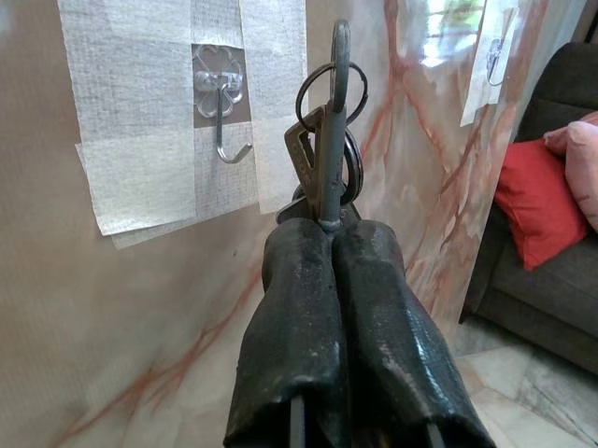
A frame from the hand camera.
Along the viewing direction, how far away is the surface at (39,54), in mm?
88 mm, roughly.
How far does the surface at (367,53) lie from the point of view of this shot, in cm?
I'd estimate 18.7 cm.
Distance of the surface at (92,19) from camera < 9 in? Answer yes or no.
Yes
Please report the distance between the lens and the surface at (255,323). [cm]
I'd say 6.6 cm.
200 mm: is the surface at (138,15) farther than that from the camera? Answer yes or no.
No
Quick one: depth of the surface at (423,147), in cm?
27.6 cm.
